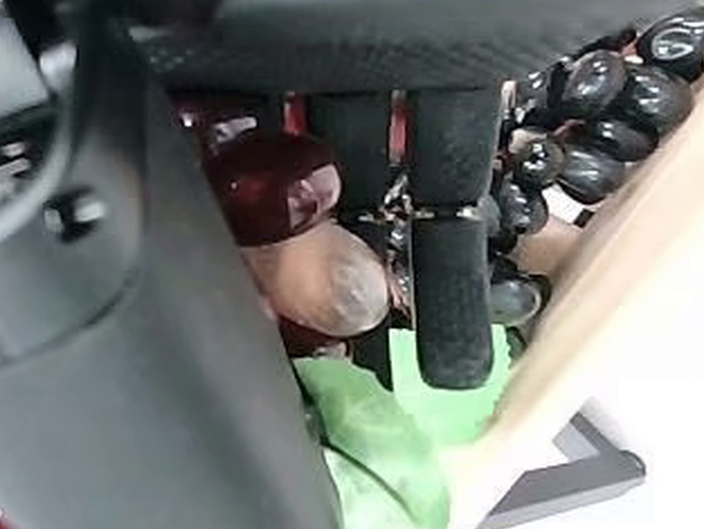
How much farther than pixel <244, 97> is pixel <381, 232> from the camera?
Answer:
5 cm
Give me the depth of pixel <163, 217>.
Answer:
6 cm
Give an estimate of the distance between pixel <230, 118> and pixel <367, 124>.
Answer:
4 cm
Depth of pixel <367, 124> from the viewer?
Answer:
15 cm
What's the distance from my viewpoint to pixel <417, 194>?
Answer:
15 cm
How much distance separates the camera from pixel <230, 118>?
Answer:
12 cm
